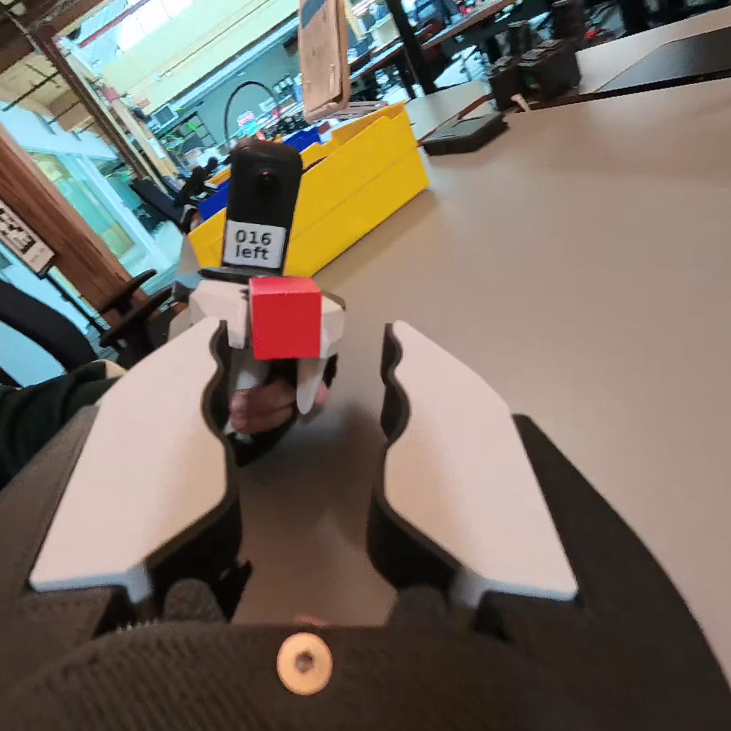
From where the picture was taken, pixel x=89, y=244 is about 163.4 cm away.
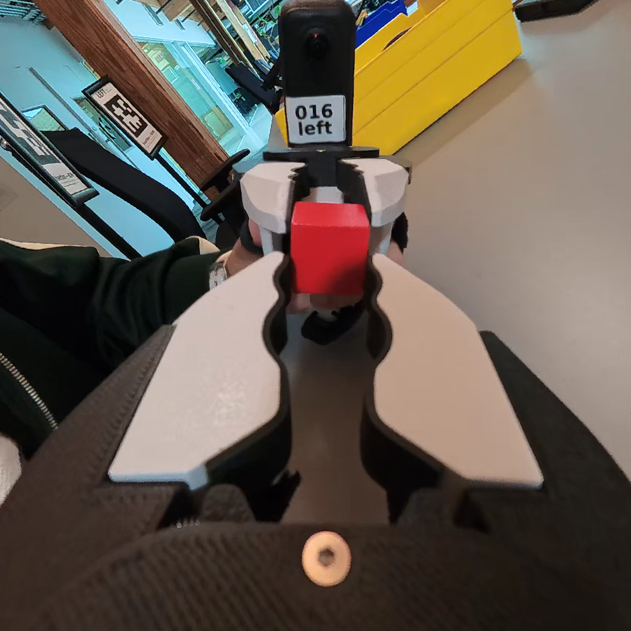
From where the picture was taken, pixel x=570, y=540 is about 5.8 cm away.
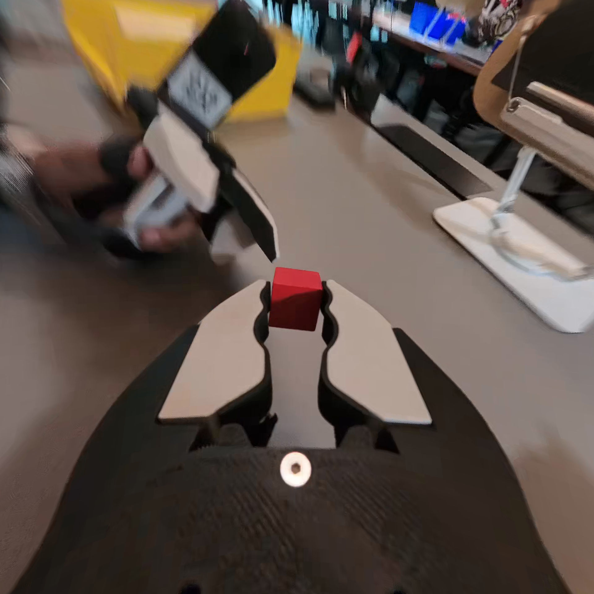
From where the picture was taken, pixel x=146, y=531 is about 4.2 cm away.
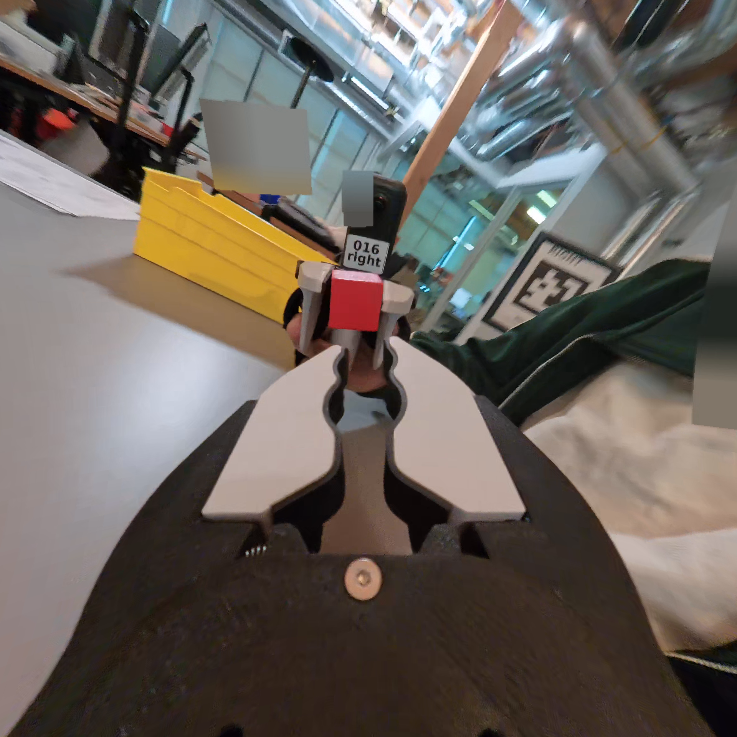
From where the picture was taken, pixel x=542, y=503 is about 6.5 cm away.
